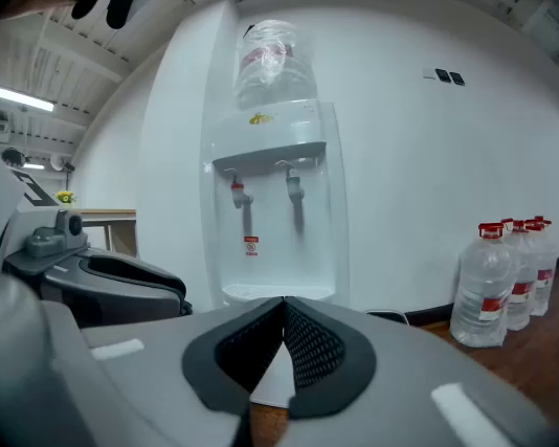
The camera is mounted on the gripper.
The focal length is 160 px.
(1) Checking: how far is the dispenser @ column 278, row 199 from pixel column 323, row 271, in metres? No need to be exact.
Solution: 0.17 m
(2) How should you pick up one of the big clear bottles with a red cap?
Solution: Grip it firmly and keep it upright, since the plastic may flex and it could be heavy if full.
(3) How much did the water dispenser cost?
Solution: I can't tell its price from here.
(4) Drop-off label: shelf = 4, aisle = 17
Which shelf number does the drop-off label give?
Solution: Shelf 4.
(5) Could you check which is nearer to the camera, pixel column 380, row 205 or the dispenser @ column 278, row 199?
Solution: the dispenser @ column 278, row 199
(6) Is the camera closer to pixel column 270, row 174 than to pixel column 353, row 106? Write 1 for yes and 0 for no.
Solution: 1
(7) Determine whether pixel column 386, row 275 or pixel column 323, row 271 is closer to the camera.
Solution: pixel column 323, row 271
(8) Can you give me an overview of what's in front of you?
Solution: A white water dispenser with two taps stands against a white wall, with a large plastic-wrapped bottle on top. Several clear bottles with red caps are lined up on the right, and some grey and black equipment is on the left. Part of a gripper fills the bottom of the view.
